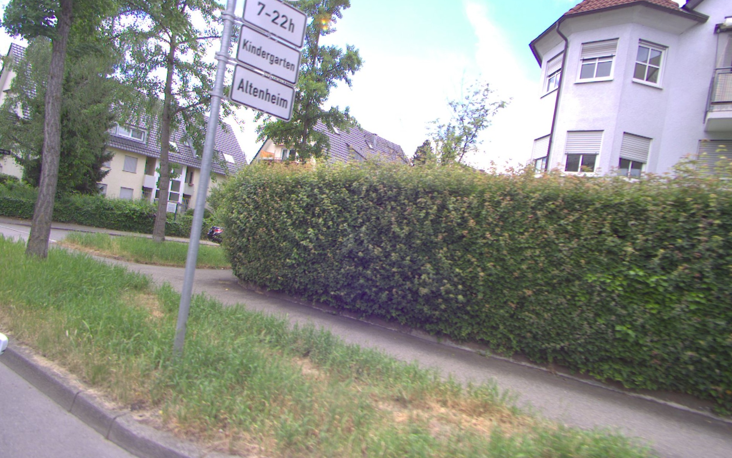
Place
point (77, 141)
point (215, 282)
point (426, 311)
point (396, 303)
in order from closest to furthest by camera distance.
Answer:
point (426, 311) → point (396, 303) → point (215, 282) → point (77, 141)

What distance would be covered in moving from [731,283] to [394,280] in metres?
3.95

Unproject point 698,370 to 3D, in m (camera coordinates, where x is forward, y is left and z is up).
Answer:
(4.15, -3.66, -1.50)

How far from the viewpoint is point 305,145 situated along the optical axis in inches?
636

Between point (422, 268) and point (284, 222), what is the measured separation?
2.89 meters

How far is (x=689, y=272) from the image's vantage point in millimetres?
4075

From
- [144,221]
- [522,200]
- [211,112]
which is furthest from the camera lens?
[144,221]

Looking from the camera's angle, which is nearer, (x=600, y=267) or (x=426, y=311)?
(x=600, y=267)

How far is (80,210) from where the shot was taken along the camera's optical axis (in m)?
18.9

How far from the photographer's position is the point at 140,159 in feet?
116

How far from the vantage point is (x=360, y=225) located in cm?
632

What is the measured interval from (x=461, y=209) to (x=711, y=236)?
2.78 m

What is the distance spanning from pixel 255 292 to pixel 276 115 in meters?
5.29

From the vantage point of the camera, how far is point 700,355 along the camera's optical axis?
4.10 metres

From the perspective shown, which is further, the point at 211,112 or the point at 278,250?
the point at 278,250

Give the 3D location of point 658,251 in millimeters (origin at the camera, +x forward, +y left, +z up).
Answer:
(4371, -3345, -247)

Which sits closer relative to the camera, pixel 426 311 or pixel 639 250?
pixel 639 250

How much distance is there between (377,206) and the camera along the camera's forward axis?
6232mm

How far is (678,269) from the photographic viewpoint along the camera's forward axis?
4288 mm

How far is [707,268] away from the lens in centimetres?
407

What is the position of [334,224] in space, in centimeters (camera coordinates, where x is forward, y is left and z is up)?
(666, 54, 7)

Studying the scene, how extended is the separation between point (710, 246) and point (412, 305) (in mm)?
3583

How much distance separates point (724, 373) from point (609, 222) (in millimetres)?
1904
